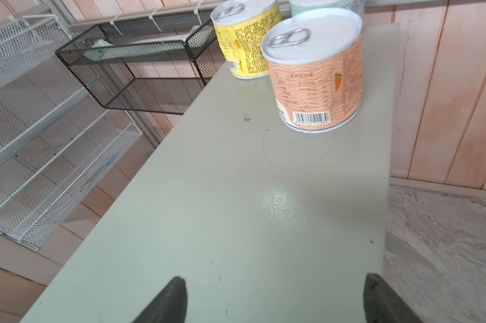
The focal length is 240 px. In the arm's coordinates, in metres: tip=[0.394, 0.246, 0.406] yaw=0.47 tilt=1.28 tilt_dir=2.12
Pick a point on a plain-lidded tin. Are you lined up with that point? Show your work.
Plain-lidded tin: pixel (311, 46)
Where the gripper would land, going straight down: (290, 318)
Gap right in the image ≈ 0.037 m
Gap up in the image ≈ 0.137 m
Image right, in the arm's axes = (cos(yaw), sin(yaw)) = (cos(0.47), sin(0.47)) = (0.892, 0.453)
Image up, in the arm's axes = (-sin(yaw), cos(yaw)) = (-0.453, 0.892)
Move = gap right × image right + gap up × image up = 0.037 × (0.892, 0.453) + 0.137 × (-0.453, 0.892) = (-0.029, 0.139) m
Goal = tip + move = (0.394, 0.246) + (-0.029, 0.139) = (0.365, 0.385) m
Distance to move = √((-0.029)² + 0.139²) = 0.142 m
Lined up (within 0.02 m)? 0.142 ≥ 0.02, so no
